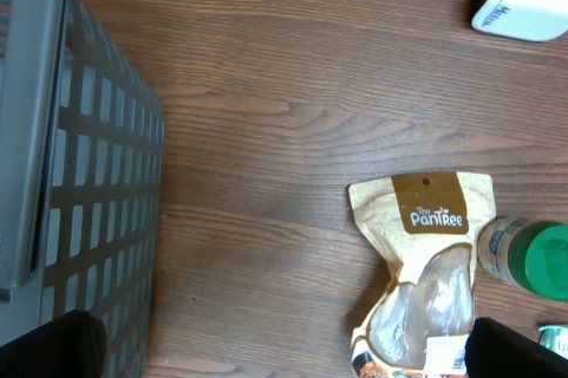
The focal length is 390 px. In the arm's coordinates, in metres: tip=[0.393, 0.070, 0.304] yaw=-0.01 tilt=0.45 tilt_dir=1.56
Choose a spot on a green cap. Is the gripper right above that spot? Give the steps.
Green cap: at (555, 251)
Going straight down, the gripper lands at: (281, 227)
Error right in the image: about 0.232 m
Error up in the image: about -0.011 m
Image right, in the arm's axes = (cos(yaw), sin(yaw)) = (cos(-0.01), sin(-0.01)) = (1.000, -0.010)
Image up, in the arm's axes = (-sin(yaw), cos(yaw)) = (0.010, 1.000)
Move = error right * image right + error up * image up = 0.232 * (1.000, -0.010) + (-0.011) * (0.010, 1.000) = (0.232, -0.013) m
Target = tip + move = (0.393, 0.070) + (0.232, -0.013) = (0.625, 0.057) m
Distance to move = sqrt(0.232^2 + (-0.013)^2) = 0.232 m
Lined up (within 0.02 m)? 0.232 >= 0.02, so no
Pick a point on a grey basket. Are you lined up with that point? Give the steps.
Grey basket: at (36, 130)
Going straight down, the gripper lands at: (281, 227)
Error right in the image: about -0.087 m
Error up in the image: about 0.056 m
Image right, in the arm's axes = (cos(yaw), sin(yaw)) = (cos(-0.01), sin(-0.01)) = (1.000, -0.010)
Image up, in the arm's axes = (-sin(yaw), cos(yaw)) = (0.010, 1.000)
Move = error right * image right + error up * image up = -0.087 * (1.000, -0.010) + 0.056 * (0.010, 1.000) = (-0.086, 0.057) m
Target = tip + move = (0.393, 0.070) + (-0.086, 0.057) = (0.307, 0.127) m
Distance to move = sqrt((-0.086)^2 + 0.057^2) = 0.103 m
Lined up (within 0.02 m)? 0.103 >= 0.02, so no
